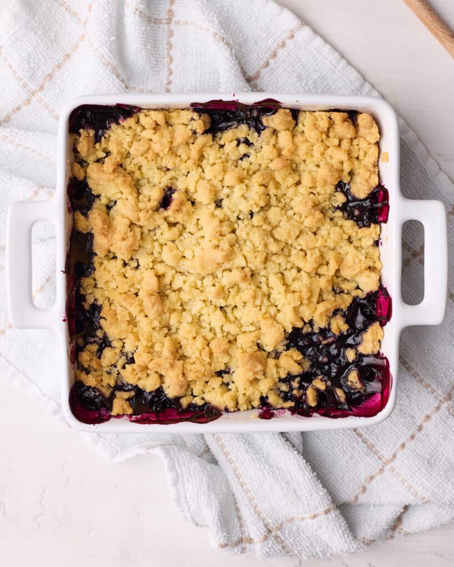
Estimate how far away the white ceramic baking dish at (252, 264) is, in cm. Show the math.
Edge pixels: (5, 264), (447, 264)
Actual size ≈ 28.8 cm
Size in pixels = 447 − 5 = 442 px
Focal length ≈ 1130 px
Depth = focal length × actual size ÷ size in pixels = 1130 × 28.8 ÷ 442 = 73.6 cm
